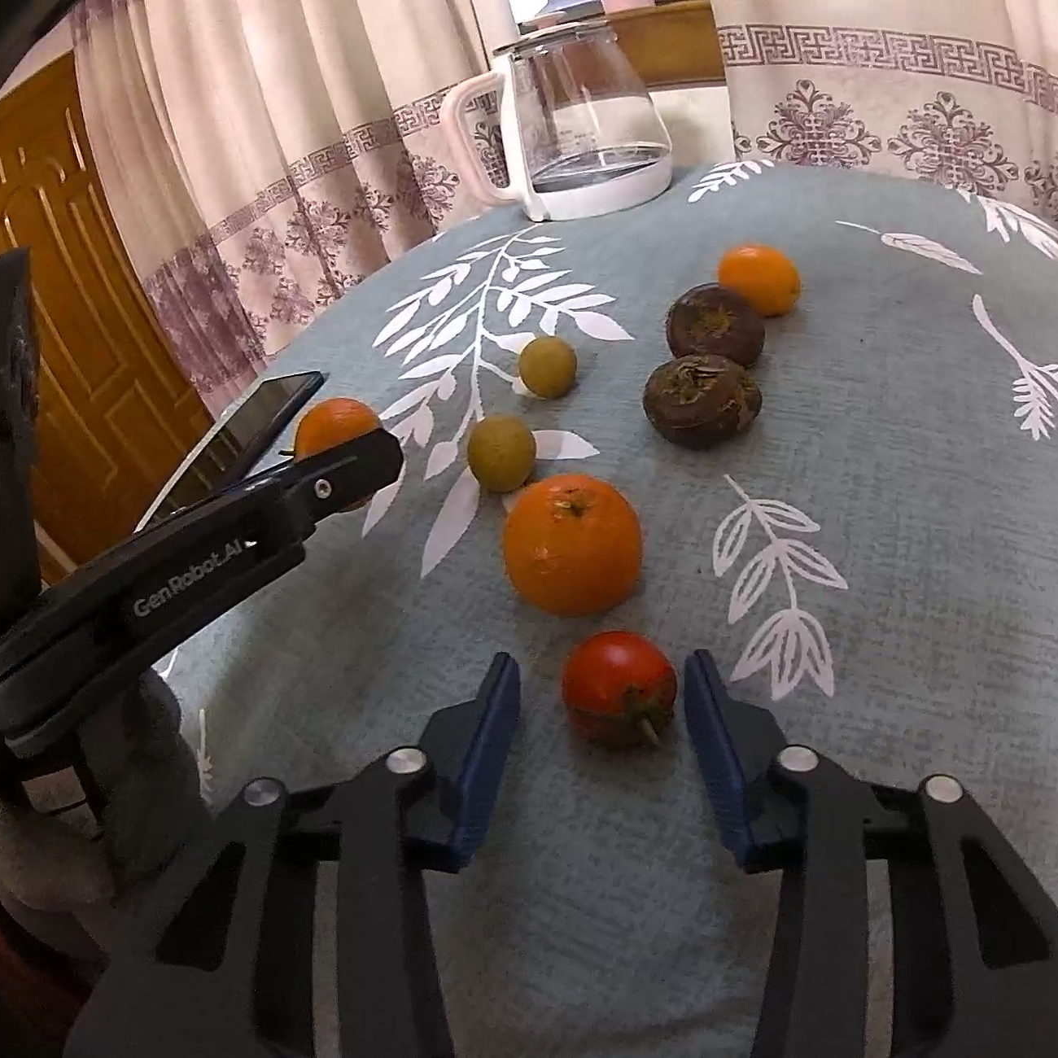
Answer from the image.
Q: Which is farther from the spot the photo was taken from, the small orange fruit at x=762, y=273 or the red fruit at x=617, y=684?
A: the small orange fruit
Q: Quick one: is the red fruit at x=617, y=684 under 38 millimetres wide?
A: yes
